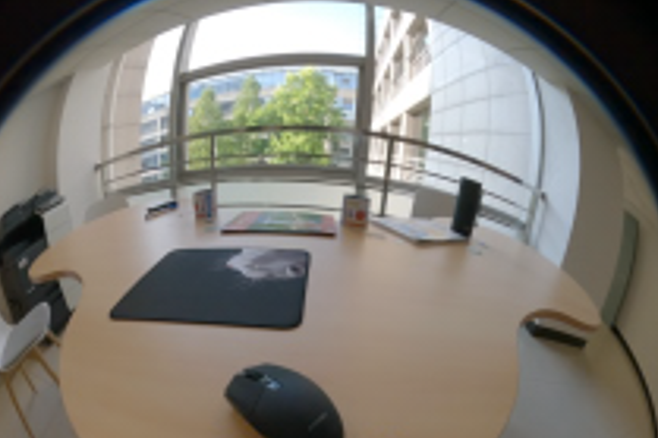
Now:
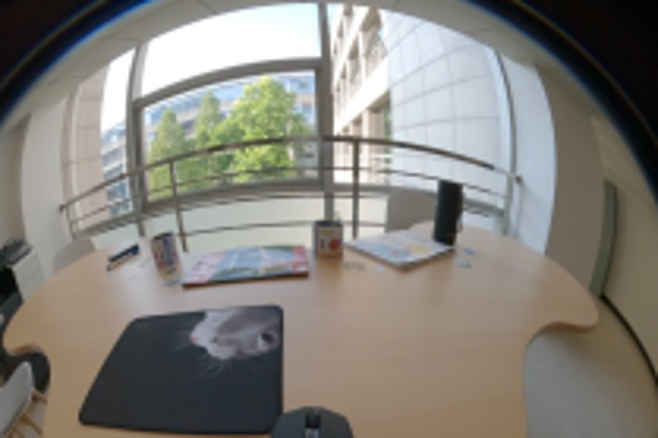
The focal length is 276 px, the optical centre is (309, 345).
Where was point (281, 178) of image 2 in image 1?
[315, 164]
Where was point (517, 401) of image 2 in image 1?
[512, 350]
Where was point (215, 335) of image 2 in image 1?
[249, 263]
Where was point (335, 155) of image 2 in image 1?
[370, 150]
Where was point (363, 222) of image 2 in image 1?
[390, 215]
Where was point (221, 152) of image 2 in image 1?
[258, 135]
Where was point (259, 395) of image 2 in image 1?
[284, 304]
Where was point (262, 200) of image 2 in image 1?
[296, 182]
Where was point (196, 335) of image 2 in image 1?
[231, 263]
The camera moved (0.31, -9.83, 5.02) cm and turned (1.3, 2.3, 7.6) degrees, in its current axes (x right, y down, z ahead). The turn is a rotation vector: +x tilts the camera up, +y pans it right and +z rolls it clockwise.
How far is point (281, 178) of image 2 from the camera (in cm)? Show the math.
Match in image 1: (315, 164)
Lens distortion: too large to triangulate
Estimated depth ≈ 169.4 cm
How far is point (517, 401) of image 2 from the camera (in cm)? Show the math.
Match in image 1: (512, 350)
Lens distortion: too large to triangulate
Estimated depth ≈ 28.3 cm
